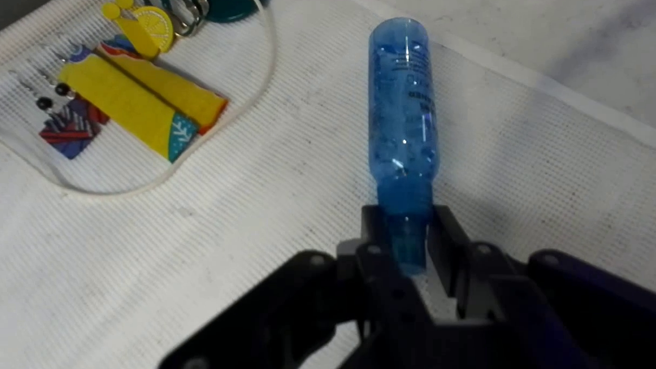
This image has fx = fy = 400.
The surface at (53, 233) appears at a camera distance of 211 millimetres.
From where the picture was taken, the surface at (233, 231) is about 198 millimetres away.
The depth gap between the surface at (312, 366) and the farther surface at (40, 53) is 69 millimetres.
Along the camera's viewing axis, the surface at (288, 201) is 200 millimetres out.
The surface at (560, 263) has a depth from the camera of 116 millimetres.
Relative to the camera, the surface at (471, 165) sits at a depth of 195 millimetres.
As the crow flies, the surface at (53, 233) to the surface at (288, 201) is 126 millimetres.
